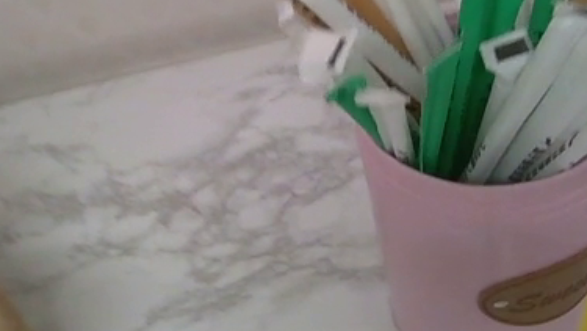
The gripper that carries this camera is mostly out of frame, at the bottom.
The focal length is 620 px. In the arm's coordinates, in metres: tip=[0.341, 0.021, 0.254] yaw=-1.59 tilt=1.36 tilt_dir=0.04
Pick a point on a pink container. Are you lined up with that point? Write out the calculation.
Pink container: at (493, 327)
Where the gripper would land if it went straight down: below the image
Offset right in the image: about 0.052 m
Offset up in the image: about 0.094 m
Image right, in the arm's axes = (cos(yaw), sin(yaw)) = (cos(-1.59), sin(-1.59)) = (-0.019, -1.000)
Image up, in the arm's axes = (-sin(yaw), cos(yaw)) = (1.000, -0.019)
Move = offset right * image right + offset up * image up = 0.052 * (-0.019, -1.000) + 0.094 * (1.000, -0.019) = (0.093, -0.054) m
Goal = tip + move = (0.341, 0.021) + (0.093, -0.054) = (0.434, -0.033) m
Length of the move = sqrt(0.093^2 + (-0.054)^2) = 0.108 m
Lined up (within 0.02 m)? 0.108 >= 0.02, so no
